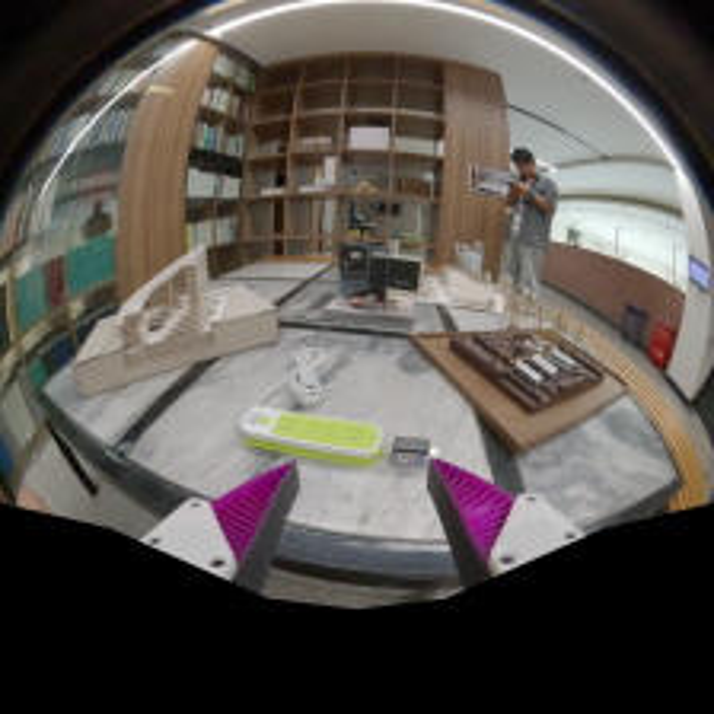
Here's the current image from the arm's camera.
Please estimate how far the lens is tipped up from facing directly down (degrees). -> 62
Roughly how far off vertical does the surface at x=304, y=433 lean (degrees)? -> 89
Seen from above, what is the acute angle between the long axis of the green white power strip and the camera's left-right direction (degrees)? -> 8
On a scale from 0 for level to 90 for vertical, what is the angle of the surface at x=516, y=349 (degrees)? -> 1
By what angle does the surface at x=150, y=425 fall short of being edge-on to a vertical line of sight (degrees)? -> 90
